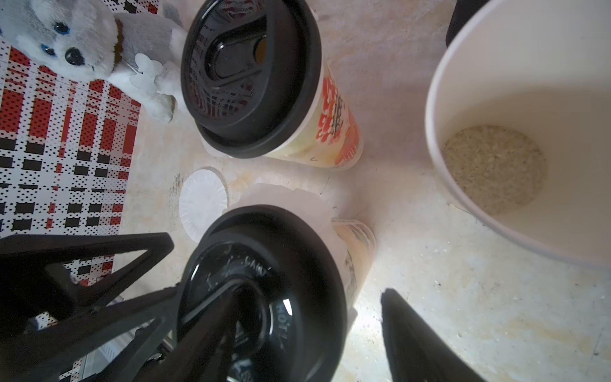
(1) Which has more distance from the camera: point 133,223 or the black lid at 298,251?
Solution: point 133,223
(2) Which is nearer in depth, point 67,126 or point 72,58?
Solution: point 72,58
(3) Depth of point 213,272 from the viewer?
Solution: approximately 103 millimeters
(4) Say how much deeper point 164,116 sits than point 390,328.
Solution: approximately 344 millimeters
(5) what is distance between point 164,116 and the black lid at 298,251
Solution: approximately 469 millimeters
